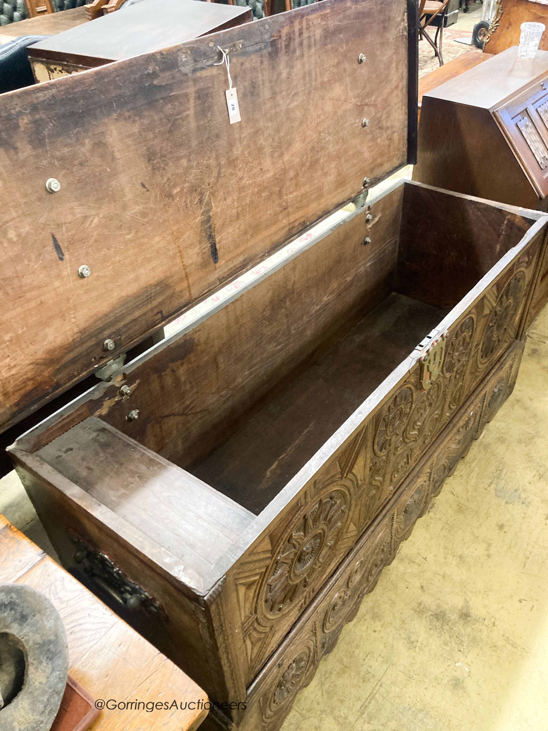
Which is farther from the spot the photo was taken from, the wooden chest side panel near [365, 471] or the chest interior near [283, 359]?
the chest interior
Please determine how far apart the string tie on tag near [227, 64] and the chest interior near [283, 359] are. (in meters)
0.78 m
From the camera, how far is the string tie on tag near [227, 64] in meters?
1.46 m
